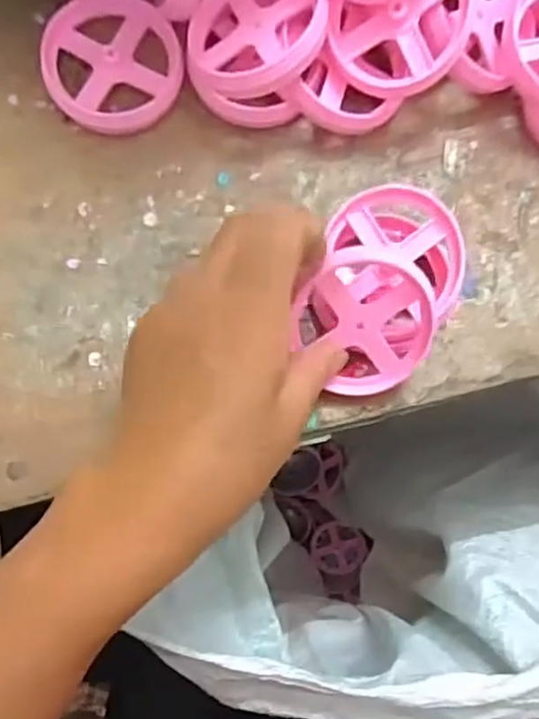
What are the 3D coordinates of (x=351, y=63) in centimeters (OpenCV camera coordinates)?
(3.9, -12.6, 34.5)

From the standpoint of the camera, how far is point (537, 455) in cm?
51.3

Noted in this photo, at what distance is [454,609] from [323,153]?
0.29 m

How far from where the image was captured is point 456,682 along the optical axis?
1.065 ft

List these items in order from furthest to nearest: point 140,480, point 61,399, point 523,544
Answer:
1. point 523,544
2. point 61,399
3. point 140,480

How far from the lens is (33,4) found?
1.225 feet

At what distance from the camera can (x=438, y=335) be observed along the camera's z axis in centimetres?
32.8

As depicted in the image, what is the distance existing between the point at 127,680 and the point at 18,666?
0.17 metres

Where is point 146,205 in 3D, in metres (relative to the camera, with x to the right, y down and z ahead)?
(-0.058, -0.066, 0.345)

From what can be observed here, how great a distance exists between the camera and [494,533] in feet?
1.46

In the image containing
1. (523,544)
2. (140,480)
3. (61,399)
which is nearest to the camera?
(140,480)

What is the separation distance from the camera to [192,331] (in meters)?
0.24

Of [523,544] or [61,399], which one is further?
[523,544]

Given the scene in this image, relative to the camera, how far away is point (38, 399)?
310 millimetres

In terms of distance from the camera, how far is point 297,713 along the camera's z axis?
0.34m

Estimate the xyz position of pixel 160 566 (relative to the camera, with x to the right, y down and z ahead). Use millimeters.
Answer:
(-38, 75, 225)

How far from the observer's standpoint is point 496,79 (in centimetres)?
35.2

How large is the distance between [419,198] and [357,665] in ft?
1.05

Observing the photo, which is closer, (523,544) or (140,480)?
(140,480)

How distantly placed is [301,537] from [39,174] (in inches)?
20.31

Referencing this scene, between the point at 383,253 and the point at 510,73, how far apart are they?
0.11m
